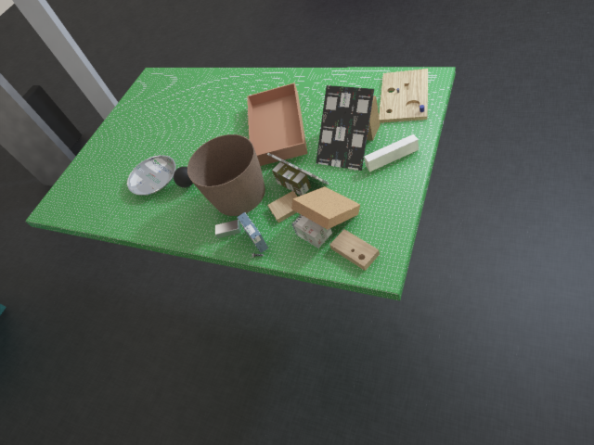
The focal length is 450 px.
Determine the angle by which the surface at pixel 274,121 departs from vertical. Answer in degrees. 90
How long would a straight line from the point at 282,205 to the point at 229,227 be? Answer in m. 0.14
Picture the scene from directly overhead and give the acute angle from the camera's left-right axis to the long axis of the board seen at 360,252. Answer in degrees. 44
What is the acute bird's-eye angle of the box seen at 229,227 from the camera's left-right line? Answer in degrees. 7
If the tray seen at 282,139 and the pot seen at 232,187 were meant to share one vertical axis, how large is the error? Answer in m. 0.24
